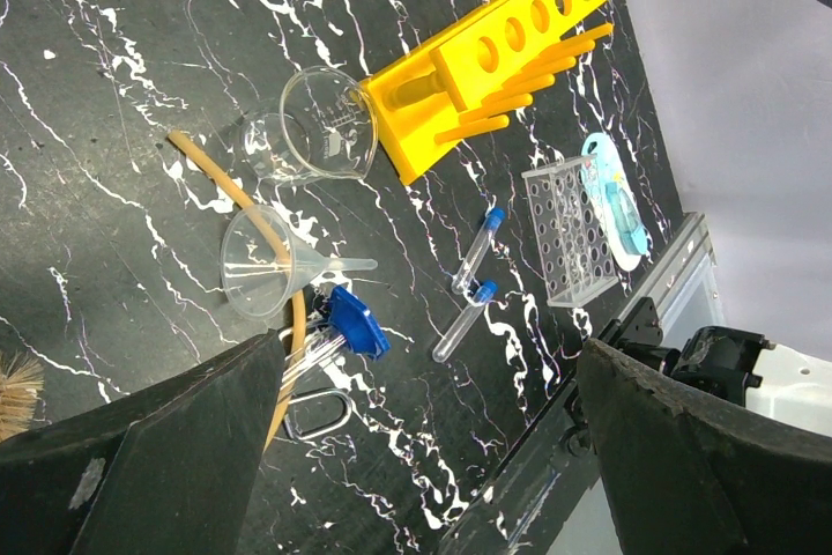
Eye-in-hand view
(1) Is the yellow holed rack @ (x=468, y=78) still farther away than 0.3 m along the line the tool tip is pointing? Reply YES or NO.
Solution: NO
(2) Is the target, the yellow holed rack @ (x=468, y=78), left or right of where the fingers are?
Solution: right
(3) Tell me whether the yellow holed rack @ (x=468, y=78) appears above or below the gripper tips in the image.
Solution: above
